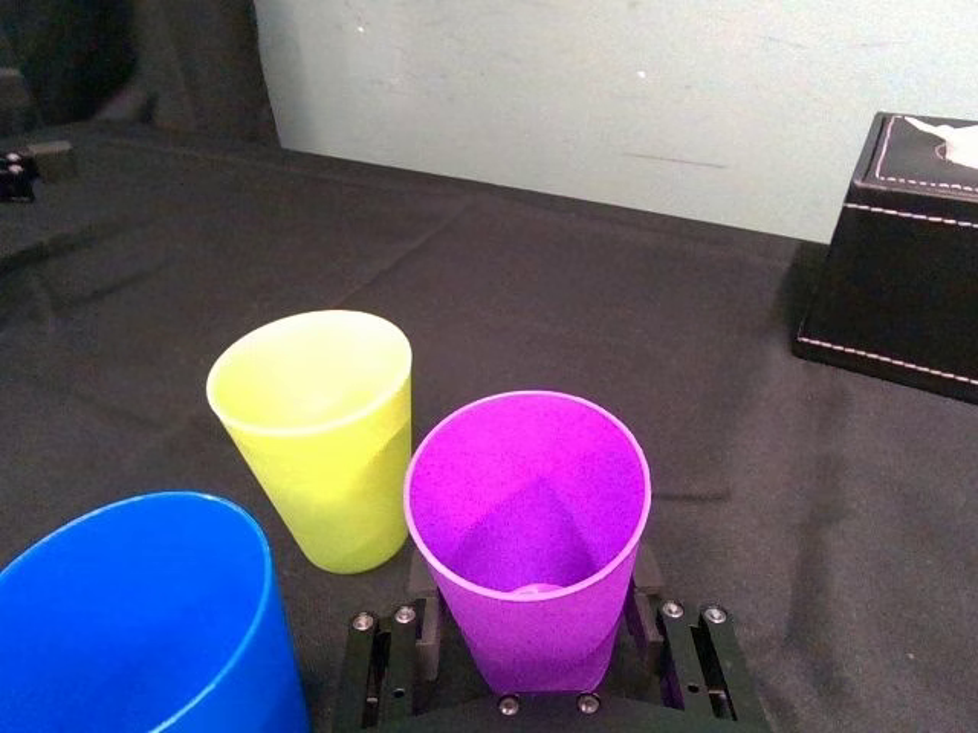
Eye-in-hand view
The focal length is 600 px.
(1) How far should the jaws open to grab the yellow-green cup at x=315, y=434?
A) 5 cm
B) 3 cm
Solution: A
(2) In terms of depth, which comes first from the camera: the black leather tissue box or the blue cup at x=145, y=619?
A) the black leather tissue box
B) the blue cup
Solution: B
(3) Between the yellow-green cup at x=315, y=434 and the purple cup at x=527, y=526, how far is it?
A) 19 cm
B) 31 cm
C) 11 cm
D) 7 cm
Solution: D
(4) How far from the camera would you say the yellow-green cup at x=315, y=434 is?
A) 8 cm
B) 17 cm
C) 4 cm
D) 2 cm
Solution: B
